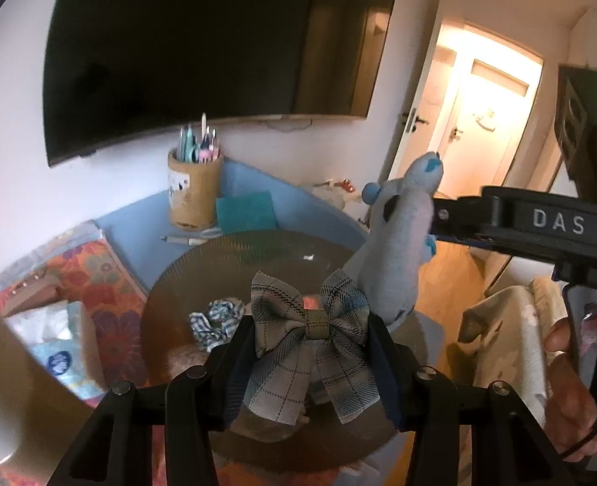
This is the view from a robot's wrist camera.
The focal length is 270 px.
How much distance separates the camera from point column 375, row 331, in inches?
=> About 4 inches
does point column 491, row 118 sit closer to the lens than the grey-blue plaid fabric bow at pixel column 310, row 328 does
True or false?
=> False
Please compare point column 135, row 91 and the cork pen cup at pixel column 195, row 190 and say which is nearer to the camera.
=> Point column 135, row 91
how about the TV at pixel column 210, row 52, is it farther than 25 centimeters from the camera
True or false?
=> True
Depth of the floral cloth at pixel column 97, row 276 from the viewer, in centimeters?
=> About 29 centimeters
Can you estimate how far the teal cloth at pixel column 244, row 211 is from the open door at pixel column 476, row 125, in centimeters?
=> About 342 centimeters
